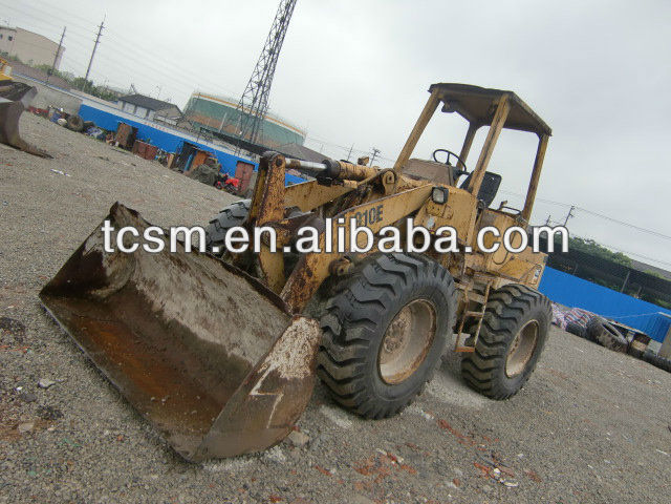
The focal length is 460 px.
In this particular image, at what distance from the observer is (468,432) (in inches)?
146

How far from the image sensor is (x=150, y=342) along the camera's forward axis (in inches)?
123

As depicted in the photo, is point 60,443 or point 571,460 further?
point 571,460

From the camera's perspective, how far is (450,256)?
14.2 ft

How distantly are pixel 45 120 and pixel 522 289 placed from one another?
884 inches

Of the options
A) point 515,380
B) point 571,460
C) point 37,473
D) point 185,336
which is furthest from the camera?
point 515,380

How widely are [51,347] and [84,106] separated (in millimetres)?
27305

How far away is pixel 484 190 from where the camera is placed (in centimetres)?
504

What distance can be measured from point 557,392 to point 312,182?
4.24 meters

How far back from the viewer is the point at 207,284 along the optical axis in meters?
3.12

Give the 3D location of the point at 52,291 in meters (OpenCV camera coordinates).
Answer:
(-2.05, 0.29, 3.31)

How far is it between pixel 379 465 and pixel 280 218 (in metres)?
1.69

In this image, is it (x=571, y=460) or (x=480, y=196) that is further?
(x=480, y=196)

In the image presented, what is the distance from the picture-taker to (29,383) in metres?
2.47

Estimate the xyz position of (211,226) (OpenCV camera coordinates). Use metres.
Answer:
(-1.12, -0.23, 4.11)

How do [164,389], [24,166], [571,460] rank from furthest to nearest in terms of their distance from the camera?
[24,166] → [571,460] → [164,389]

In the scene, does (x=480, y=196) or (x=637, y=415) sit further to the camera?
(x=637, y=415)

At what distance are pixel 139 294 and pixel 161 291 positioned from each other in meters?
0.19

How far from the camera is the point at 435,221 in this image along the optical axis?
3.96 m

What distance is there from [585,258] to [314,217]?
2847 centimetres

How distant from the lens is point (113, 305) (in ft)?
11.2

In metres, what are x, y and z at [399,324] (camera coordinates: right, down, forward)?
(0.48, 0.55, 3.43)

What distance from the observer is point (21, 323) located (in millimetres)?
2990
